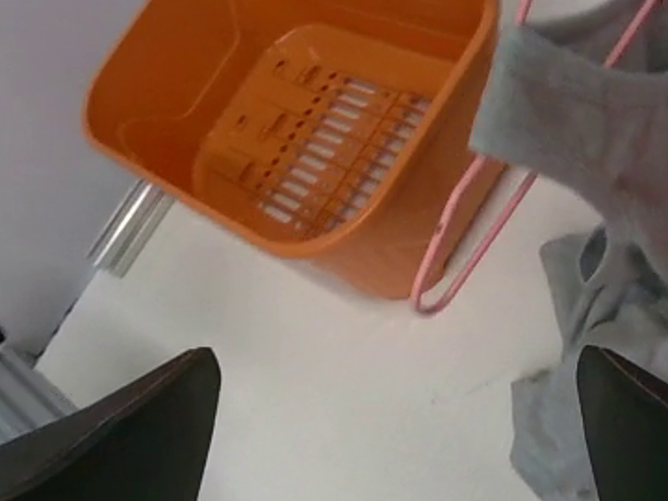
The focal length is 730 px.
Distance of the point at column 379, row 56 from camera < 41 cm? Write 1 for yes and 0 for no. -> 0
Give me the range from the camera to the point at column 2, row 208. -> 83.0 cm
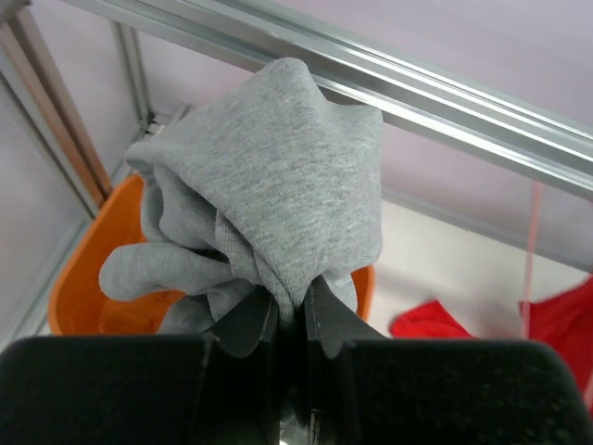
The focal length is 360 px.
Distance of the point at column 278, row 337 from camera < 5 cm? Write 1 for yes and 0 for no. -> 0
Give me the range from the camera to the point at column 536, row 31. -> 45.2 cm
